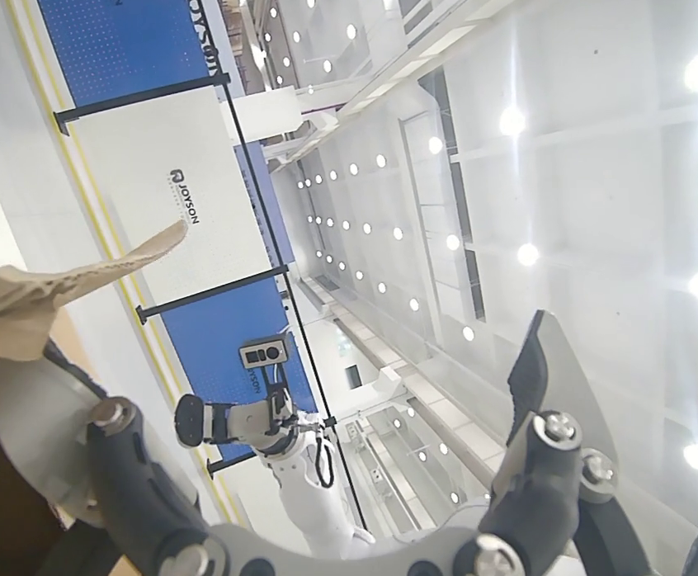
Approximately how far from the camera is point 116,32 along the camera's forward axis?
245.3 centimetres

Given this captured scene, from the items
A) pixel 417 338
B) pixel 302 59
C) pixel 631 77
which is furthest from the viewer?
pixel 417 338

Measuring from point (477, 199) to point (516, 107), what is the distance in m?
1.331

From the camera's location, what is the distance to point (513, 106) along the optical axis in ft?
15.391

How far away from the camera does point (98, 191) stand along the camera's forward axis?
8.753ft

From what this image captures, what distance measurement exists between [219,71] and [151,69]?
43.3cm

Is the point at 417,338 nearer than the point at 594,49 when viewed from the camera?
No

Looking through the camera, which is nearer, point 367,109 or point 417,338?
point 367,109

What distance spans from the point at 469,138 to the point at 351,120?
2568 mm

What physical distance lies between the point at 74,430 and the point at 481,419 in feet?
24.908

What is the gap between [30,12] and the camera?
7.579ft

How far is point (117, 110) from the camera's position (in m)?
2.586

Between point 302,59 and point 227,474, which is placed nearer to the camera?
point 227,474

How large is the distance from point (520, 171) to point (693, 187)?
6.199ft

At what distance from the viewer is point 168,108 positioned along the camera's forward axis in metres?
2.645

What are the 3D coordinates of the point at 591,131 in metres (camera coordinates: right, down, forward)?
(2.523, -1.624, 4.082)

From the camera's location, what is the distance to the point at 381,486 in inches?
256.27

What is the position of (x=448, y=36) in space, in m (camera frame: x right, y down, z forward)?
(1.177, -2.973, 4.685)

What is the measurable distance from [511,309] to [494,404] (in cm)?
177.6

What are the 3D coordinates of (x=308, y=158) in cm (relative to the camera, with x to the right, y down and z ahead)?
(-76.1, -244.8, 755.7)

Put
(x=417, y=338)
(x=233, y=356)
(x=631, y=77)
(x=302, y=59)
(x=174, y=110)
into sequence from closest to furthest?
(x=174, y=110), (x=233, y=356), (x=631, y=77), (x=302, y=59), (x=417, y=338)

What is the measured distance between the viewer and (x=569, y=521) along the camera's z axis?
2.62 inches

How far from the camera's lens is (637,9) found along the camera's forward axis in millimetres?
3314
